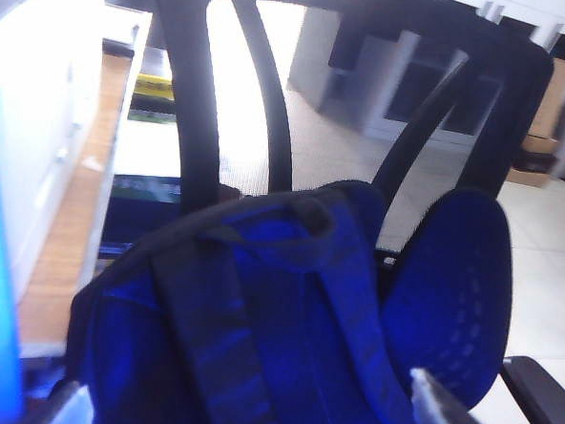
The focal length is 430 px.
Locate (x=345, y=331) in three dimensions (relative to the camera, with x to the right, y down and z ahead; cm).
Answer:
(6.3, 11.9, 42.8)

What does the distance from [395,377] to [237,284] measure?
0.860 feet

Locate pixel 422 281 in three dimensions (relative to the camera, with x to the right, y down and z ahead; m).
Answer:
(0.170, 0.084, 0.523)

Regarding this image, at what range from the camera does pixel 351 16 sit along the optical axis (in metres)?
0.535

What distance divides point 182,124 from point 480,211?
350mm

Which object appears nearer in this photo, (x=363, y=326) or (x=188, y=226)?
(x=188, y=226)

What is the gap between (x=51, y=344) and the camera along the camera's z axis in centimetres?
37.3

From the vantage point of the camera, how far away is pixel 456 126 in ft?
1.919

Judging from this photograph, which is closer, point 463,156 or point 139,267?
point 139,267

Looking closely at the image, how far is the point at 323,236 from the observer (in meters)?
0.390

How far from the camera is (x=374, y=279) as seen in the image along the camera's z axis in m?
0.458

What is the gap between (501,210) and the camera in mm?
507

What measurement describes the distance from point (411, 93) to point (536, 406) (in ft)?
1.380

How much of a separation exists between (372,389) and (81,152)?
475 millimetres

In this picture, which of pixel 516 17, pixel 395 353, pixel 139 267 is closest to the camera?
pixel 139 267

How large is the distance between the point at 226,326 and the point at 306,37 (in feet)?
1.210

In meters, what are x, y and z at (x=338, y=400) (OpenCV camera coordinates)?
(0.057, 0.193, 0.444)

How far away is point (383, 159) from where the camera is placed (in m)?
0.613

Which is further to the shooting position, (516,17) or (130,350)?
(516,17)

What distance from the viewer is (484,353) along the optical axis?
0.575 meters

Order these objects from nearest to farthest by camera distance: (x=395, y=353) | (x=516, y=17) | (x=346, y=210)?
1. (x=346, y=210)
2. (x=395, y=353)
3. (x=516, y=17)

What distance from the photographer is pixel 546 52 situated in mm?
553

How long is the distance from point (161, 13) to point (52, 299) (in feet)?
0.945
